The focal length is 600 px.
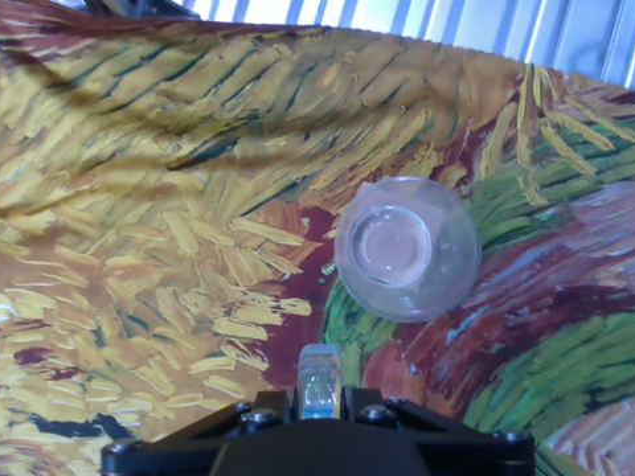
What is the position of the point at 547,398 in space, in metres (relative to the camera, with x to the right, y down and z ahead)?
(0.175, 0.122, 0.454)

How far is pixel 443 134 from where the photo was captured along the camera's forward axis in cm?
45.4

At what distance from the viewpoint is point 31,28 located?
45.7 cm

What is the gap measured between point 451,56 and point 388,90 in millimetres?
56

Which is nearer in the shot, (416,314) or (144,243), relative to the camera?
(416,314)

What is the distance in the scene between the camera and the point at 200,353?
1.500 ft

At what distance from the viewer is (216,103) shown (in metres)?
0.46

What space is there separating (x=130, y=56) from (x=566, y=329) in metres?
0.39

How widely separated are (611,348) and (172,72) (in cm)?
39.6

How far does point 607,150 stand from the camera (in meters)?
0.46

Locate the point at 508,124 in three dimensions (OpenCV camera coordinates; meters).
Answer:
(0.146, -0.087, 0.455)

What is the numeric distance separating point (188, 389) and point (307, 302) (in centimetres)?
11.1

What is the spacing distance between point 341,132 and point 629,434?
1.036ft

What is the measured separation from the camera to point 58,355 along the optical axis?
459 mm

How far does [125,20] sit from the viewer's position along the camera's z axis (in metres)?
0.42

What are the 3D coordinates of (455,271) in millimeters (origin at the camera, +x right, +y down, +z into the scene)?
(91, 22, 392)

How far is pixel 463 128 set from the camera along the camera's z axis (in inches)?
17.89

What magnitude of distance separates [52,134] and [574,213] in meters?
0.40

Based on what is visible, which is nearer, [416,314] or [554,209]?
[416,314]

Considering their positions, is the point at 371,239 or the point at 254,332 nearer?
the point at 371,239

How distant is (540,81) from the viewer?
45.6cm
